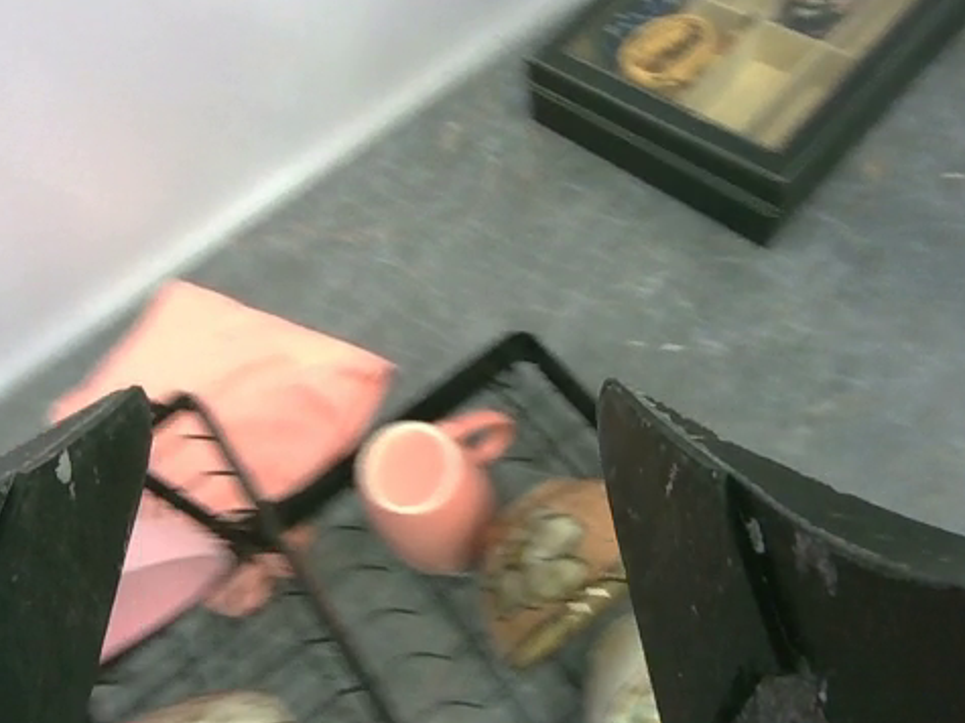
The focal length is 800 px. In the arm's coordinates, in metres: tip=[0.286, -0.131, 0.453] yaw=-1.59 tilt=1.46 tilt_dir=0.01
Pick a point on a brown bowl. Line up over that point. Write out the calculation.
Brown bowl: at (553, 563)
Going straight down, the gripper lands at: (557, 690)
Gap right in the image: about 0.013 m
Gap up in the image: about 0.046 m
Image right, in the arm's axes = (cos(yaw), sin(yaw)) = (cos(-1.59), sin(-1.59)) = (-0.019, -1.000)
Image up, in the arm's axes = (-sin(yaw), cos(yaw)) = (1.000, -0.019)
Move = gap right * image right + gap up * image up = 0.013 * (-0.019, -1.000) + 0.046 * (1.000, -0.019) = (0.046, -0.014) m
New position = tip + move = (0.286, -0.131) + (0.046, -0.014) = (0.332, -0.145) m
Distance to move = sqrt(0.046^2 + (-0.014)^2) = 0.048 m
Lined up to begin with (within 0.02 m)? 0.048 >= 0.02, so no
